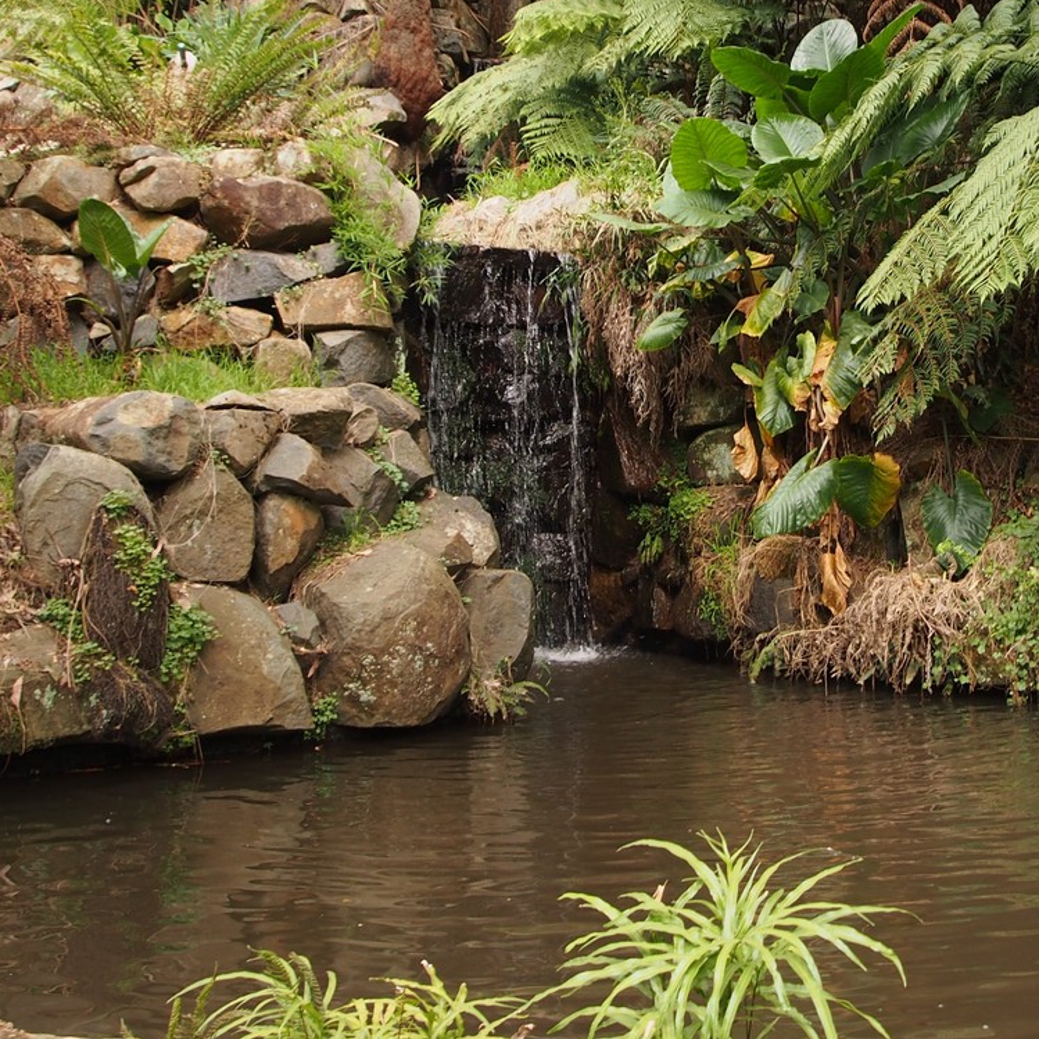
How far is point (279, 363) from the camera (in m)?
6.863
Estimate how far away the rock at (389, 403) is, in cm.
678.1
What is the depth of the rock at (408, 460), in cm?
650.0
